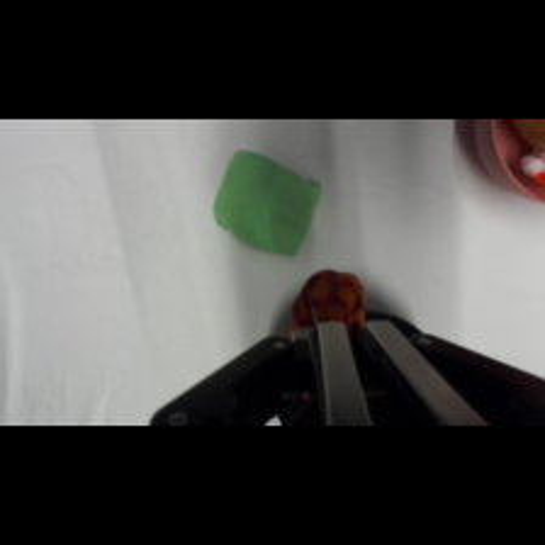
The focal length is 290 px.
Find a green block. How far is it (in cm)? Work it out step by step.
Pixel: (263, 203)
Edges: (223, 186), (310, 223)
Size in the image = sqrt((310 - 223)**2 + (223 - 186)**2) = 95 px
Physical size ~ 9.8 cm
Distance = focal length * physical size / size in the image = 290 * 9.8 / 95 = 29.9 cm
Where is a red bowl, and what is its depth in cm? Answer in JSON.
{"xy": [495, 132], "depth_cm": 24.4}
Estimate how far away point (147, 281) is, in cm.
34.1
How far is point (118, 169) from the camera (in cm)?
31.4
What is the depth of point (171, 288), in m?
0.343
